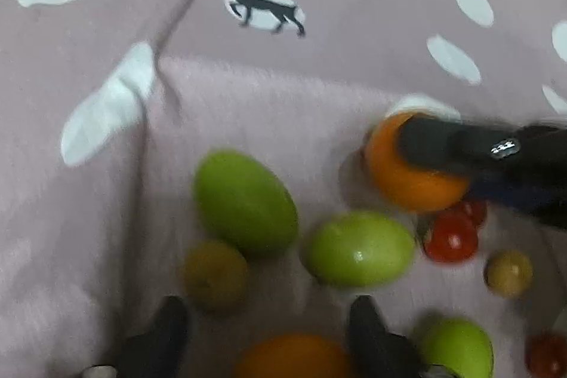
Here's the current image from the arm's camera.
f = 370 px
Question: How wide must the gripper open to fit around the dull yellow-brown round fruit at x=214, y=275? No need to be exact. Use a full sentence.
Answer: A grasp on the dull yellow-brown round fruit at x=214, y=275 requires a jaw opening of about 26 millimeters.

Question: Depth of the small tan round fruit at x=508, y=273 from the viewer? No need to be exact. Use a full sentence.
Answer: The small tan round fruit at x=508, y=273 appears at a camera distance of 170 millimeters.

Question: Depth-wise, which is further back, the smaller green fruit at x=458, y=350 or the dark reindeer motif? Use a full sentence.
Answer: Of the smaller green fruit at x=458, y=350 and the dark reindeer motif, the more remote from the camera is the dark reindeer motif.

